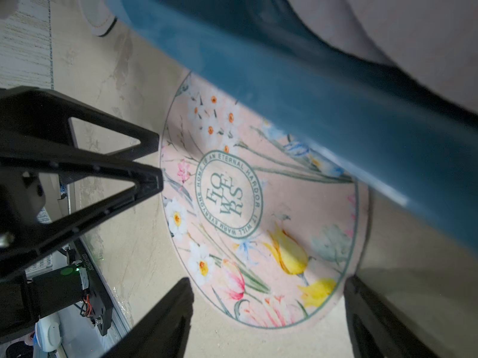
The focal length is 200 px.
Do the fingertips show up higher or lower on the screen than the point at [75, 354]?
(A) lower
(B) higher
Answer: (B)
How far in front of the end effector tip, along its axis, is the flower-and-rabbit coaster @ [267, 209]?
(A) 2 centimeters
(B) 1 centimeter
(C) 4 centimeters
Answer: (C)
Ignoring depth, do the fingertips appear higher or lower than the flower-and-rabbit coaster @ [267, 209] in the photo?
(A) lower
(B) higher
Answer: (A)
